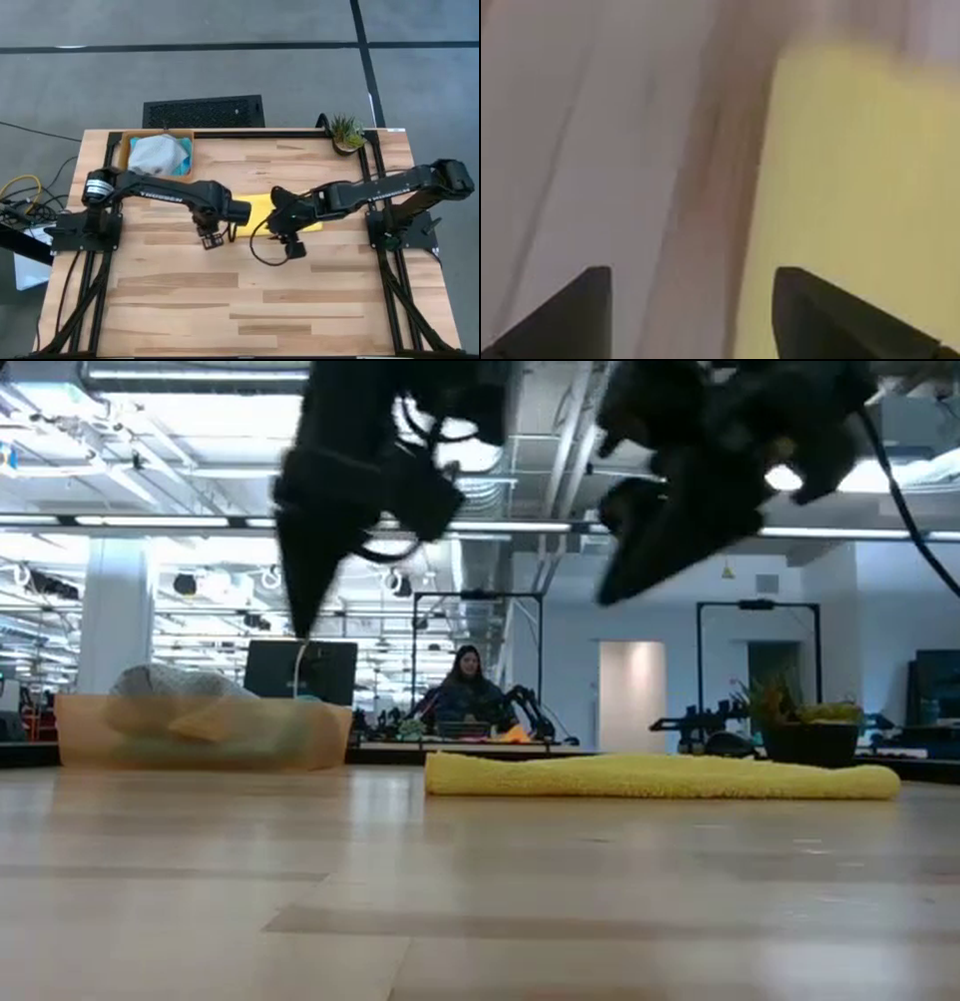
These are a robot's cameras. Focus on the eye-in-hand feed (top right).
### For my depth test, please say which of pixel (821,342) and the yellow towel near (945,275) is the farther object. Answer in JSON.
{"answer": "yellow towel near (945,275)"}

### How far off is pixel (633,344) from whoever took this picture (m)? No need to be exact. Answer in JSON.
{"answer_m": 0.22}

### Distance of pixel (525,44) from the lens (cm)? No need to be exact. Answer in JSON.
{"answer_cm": 24}

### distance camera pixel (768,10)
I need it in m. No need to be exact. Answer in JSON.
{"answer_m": 0.26}

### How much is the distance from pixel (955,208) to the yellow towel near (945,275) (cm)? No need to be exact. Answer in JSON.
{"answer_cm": 3}

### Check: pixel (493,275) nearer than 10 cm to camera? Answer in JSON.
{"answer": false}

